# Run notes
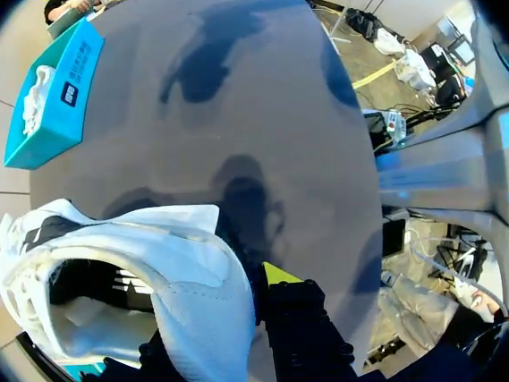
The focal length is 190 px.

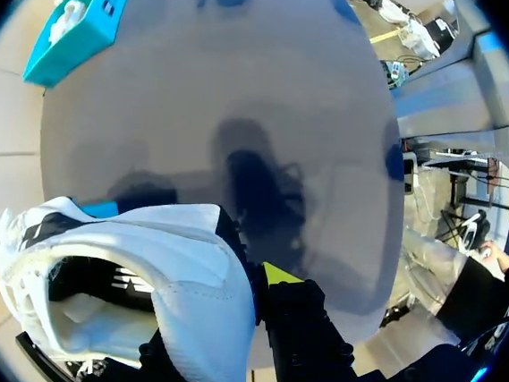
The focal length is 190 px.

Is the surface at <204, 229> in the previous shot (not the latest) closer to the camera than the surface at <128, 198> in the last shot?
yes
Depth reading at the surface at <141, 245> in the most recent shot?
about 6.8 cm
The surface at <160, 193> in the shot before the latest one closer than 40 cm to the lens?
yes
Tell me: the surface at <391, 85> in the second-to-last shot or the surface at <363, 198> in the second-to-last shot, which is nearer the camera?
the surface at <363, 198> in the second-to-last shot
